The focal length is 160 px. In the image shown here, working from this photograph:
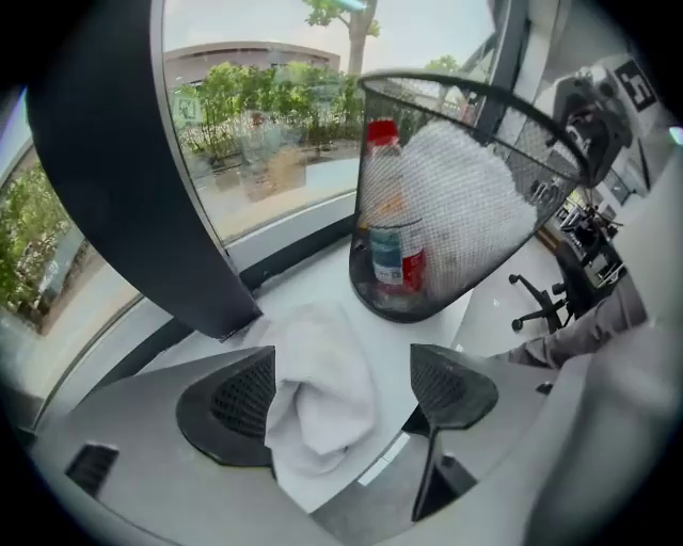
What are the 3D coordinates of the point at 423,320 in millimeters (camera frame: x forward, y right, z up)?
(260, 140, -87)

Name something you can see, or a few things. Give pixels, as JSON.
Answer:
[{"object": "cloth", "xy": [320, 400]}, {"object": "bin", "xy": [448, 213]}]

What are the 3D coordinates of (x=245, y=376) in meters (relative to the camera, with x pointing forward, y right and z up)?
(0.052, -0.039, -0.042)

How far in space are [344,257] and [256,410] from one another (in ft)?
1.05

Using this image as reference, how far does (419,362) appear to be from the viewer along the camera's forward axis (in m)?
0.08

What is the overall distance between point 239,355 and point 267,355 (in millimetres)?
14

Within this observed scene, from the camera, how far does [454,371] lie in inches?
1.98

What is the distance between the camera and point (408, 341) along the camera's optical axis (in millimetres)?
242

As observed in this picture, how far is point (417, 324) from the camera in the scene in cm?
26.3

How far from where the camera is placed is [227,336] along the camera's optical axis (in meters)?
0.22

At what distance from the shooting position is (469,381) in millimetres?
42

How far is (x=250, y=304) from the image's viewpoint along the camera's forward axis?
8.51 inches

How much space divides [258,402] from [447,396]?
85 mm

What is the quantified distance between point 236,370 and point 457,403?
0.09 m

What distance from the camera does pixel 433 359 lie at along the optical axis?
0.06 meters
